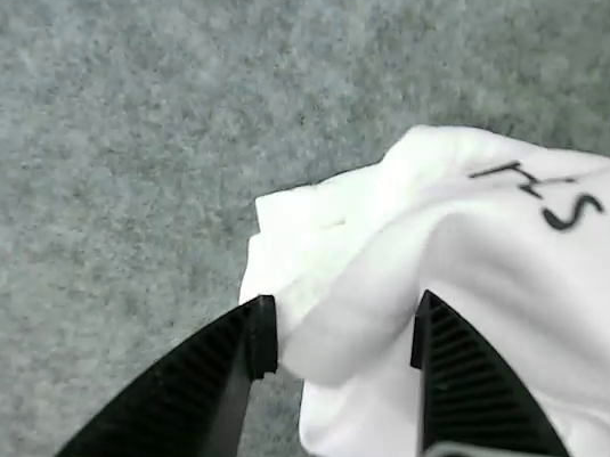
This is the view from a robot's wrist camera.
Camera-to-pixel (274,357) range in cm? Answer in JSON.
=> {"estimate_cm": 12.5}
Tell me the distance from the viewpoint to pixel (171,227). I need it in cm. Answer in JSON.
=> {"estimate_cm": 14.8}
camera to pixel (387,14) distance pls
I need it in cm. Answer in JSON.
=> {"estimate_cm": 13.8}
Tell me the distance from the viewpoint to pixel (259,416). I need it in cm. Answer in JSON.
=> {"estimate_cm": 16.2}
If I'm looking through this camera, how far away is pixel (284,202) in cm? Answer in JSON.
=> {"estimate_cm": 14.5}
